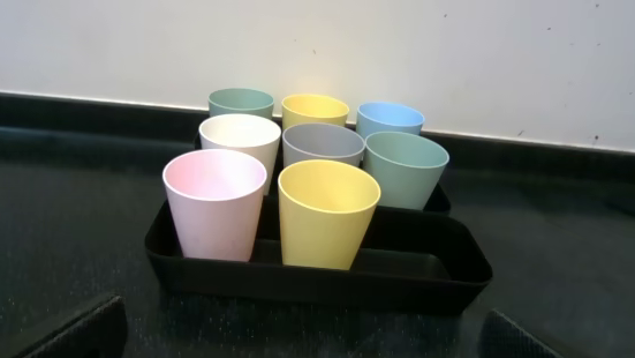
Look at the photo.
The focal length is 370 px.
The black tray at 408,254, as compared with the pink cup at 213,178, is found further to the right in the image.
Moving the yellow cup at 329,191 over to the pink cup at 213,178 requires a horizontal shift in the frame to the left.
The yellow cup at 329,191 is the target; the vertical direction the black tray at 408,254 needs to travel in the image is up.
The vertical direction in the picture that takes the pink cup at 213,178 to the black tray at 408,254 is down.
